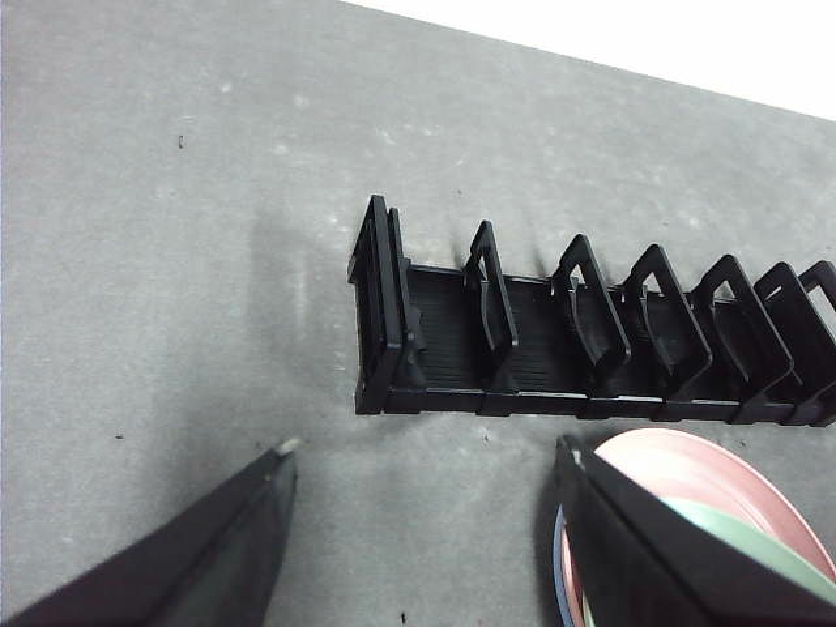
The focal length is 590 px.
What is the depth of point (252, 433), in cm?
34.8
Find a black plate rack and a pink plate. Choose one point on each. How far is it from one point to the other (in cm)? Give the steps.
Black plate rack: at (474, 338), depth ≈ 43.3 cm
Pink plate: at (677, 464), depth ≈ 40.7 cm
Difference in the image plane ≈ 16.0 cm
Depth difference = 43.3 - 40.7 = 2.6 cm
Distance = sqrt(difference in the image plane^2 + depth difference^2) = sqrt(16.0^2 + 2.6^2) = 16.2 cm
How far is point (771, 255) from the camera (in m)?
0.630
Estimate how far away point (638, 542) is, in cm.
8.3
